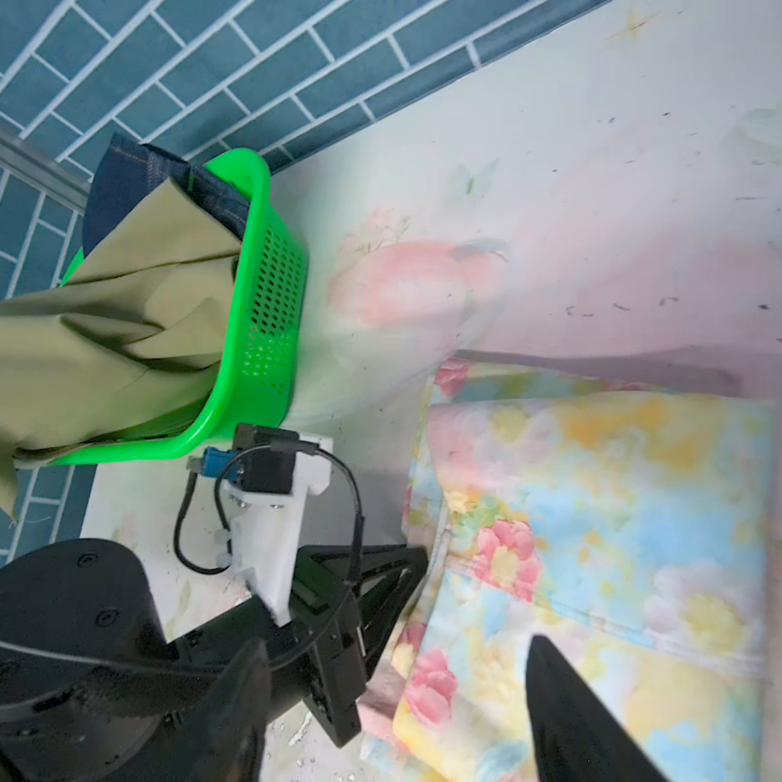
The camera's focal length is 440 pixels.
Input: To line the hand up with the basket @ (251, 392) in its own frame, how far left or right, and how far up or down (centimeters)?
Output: Left 11.1 centimeters, down 6.8 centimeters
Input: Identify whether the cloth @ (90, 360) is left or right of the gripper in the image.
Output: Left
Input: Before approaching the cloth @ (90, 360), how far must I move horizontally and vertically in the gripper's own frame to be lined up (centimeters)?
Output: Left 24.5 centimeters, down 4.5 centimeters
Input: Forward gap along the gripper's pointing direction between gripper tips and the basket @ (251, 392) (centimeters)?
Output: Around 27.3 centimeters
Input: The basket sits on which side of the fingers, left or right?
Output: Left
